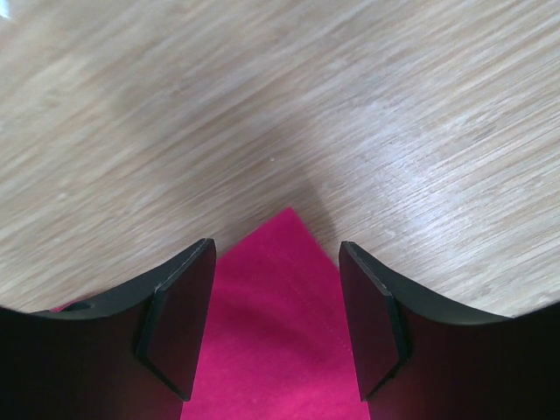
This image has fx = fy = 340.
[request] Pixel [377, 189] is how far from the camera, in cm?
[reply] It's roughly 16 cm from the lens.
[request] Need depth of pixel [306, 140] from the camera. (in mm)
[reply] That's 155 mm.
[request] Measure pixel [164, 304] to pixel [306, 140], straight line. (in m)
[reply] It's about 0.10 m.
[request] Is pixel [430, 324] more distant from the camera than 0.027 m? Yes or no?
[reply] yes
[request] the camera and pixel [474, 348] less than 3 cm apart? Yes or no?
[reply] no
